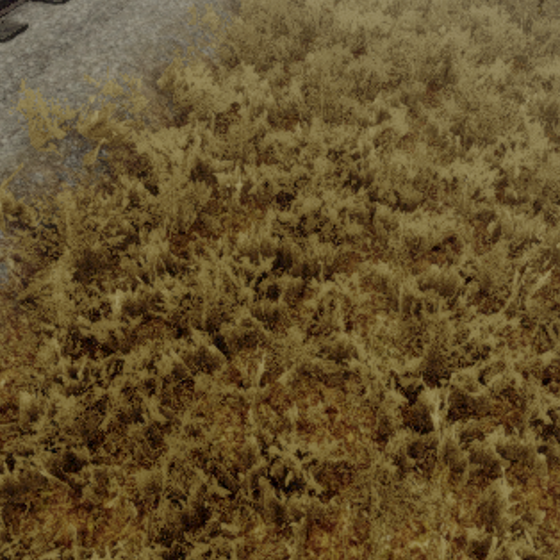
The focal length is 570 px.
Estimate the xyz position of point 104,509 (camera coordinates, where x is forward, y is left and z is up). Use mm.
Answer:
(3798, 1045, -1315)

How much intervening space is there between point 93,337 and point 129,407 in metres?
0.85

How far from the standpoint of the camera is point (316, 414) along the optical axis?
4.13 m

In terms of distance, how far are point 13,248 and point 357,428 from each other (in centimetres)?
299

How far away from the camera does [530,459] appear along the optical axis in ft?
12.6

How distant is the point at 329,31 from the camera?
726 centimetres

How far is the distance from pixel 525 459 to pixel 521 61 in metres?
5.30

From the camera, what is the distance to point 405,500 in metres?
3.56

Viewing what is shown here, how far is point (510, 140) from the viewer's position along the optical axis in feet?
17.8

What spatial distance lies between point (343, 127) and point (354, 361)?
243 cm

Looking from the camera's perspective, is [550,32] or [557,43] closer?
[557,43]

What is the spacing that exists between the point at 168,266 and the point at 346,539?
2.39 metres

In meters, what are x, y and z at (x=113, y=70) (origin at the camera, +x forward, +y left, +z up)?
(6.02, 1.85, 2.32)

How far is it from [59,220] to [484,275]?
339 centimetres

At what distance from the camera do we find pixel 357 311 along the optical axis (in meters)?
4.38

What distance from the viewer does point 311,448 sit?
3571mm

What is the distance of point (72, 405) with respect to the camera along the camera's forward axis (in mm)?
3598

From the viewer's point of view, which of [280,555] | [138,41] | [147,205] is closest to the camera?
[280,555]

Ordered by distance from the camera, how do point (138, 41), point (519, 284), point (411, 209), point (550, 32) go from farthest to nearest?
point (550, 32) → point (138, 41) → point (411, 209) → point (519, 284)

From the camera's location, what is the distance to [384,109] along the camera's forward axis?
6.11 meters

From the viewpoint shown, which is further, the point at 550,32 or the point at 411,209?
the point at 550,32

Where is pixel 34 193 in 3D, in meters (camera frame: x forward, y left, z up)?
(4.94, 2.12, 0.78)

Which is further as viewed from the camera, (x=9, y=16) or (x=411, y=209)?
(x=9, y=16)
